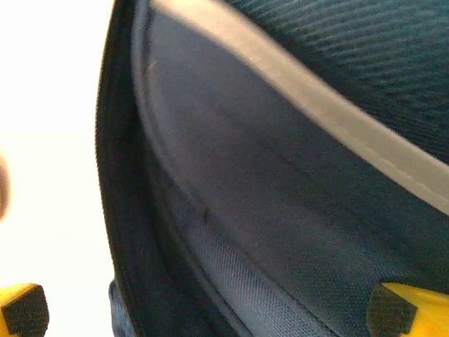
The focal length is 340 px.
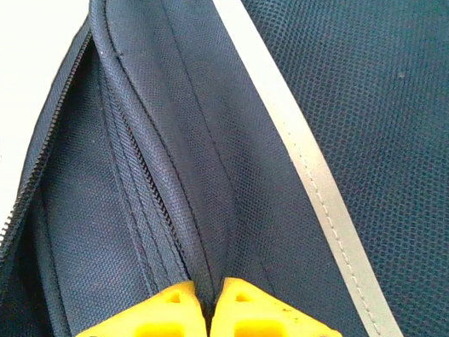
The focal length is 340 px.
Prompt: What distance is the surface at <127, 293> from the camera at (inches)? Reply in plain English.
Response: Approximately 4.2 in.

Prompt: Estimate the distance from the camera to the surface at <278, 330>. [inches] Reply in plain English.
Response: Looks like 2.7 in.

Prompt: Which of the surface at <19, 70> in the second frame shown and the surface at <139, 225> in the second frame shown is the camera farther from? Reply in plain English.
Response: Farther: the surface at <19, 70> in the second frame shown

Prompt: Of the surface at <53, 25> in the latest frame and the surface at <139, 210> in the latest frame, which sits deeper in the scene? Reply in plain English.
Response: The surface at <53, 25> in the latest frame lies farther out.

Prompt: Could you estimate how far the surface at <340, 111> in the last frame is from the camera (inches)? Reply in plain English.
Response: Maybe 5.4 in.

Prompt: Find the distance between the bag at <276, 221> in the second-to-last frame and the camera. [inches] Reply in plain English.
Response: 4.1 in or so.

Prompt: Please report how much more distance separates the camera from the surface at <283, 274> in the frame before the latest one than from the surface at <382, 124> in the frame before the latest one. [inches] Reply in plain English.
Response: 0.9 in.

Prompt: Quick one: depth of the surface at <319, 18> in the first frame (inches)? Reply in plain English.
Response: Somewhere near 3.3 in.

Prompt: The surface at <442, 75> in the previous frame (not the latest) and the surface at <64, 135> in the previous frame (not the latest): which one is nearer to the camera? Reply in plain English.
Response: Closer: the surface at <442, 75> in the previous frame (not the latest)

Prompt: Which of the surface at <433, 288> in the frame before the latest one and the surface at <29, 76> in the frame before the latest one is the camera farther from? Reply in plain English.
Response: My answer is the surface at <29, 76> in the frame before the latest one.

